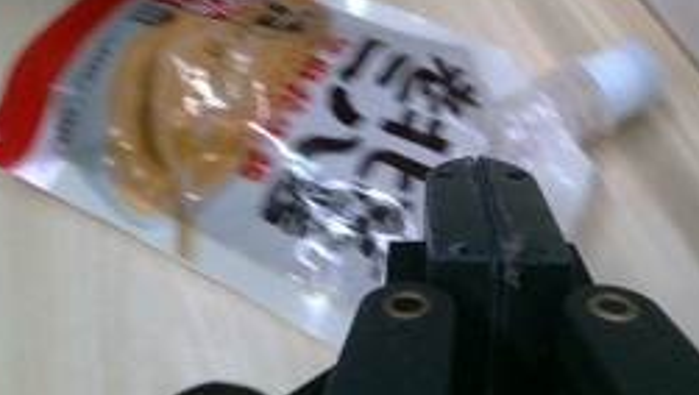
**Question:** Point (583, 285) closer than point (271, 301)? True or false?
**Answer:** true

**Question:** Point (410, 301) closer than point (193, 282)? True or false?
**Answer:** true

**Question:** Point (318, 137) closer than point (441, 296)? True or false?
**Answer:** false

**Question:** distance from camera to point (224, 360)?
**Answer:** From the viewpoint of this photo, point (224, 360) is 15.0 cm away.

